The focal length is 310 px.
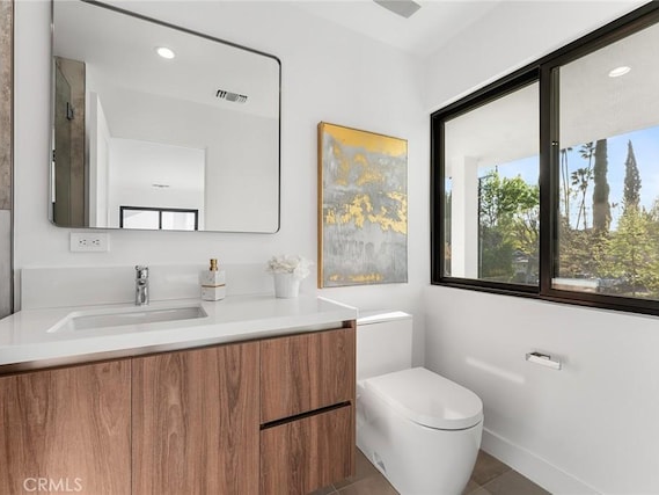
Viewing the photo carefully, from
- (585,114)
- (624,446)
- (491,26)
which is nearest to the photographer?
(624,446)

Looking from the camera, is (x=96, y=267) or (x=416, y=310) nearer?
(x=96, y=267)

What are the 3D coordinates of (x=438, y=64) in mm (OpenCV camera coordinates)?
(713, -1192, 2036)

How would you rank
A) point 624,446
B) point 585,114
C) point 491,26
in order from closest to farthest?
point 624,446 → point 585,114 → point 491,26

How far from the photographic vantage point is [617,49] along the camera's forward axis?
1.28 metres

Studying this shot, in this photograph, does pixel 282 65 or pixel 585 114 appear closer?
pixel 585 114

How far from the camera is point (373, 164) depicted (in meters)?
1.90

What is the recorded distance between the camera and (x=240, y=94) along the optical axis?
5.17 feet

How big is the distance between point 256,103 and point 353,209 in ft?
2.48

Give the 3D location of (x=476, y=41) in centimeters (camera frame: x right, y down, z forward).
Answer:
(84, -117, 176)

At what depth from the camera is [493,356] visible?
1641 mm

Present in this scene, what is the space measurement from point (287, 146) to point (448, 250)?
1.23 meters

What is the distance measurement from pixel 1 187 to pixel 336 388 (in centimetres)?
145

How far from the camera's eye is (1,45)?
1.18 metres

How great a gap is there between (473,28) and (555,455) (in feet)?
7.26

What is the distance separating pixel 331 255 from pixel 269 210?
1.40 feet

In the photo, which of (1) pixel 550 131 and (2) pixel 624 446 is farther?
(1) pixel 550 131

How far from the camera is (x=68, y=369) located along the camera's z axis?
0.85 metres

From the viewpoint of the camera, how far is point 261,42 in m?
1.64

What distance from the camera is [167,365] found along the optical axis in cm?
96

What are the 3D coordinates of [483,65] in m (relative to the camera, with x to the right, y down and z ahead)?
(0.86, -1.01, 1.73)

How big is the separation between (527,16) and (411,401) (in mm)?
1872

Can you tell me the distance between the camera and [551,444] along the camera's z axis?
1.39 meters
